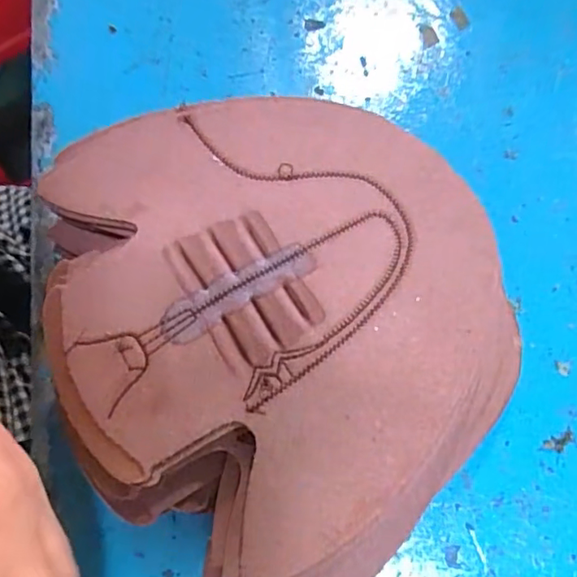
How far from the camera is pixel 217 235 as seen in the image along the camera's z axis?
21.5 centimetres

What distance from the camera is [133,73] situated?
0.329 m

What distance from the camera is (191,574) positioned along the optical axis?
22.0 cm

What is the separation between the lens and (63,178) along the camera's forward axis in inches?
9.50

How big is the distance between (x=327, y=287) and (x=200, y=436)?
2.81 inches

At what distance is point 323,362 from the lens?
0.638 ft

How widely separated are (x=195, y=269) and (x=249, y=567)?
10.7 centimetres

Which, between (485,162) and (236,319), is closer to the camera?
(236,319)

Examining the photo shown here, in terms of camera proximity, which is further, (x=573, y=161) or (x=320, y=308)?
(x=573, y=161)

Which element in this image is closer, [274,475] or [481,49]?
[274,475]

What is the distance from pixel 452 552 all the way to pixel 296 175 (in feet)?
0.549

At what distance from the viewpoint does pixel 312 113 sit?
0.249 m

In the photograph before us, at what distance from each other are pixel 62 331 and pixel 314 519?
116 mm

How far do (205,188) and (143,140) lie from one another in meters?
0.041

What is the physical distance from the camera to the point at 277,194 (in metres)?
0.224

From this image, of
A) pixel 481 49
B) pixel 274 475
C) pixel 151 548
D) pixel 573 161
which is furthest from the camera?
pixel 481 49

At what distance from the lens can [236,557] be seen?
183 mm

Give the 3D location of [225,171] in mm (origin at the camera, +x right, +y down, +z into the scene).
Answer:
(-26, -46, 229)

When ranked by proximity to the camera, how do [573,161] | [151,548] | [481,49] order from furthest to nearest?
[481,49]
[573,161]
[151,548]

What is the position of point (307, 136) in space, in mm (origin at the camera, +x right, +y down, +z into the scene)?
(7, -62, 239)

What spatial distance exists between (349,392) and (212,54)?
226 mm

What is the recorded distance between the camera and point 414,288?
8.22 inches

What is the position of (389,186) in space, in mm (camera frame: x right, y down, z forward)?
(40, -40, 231)
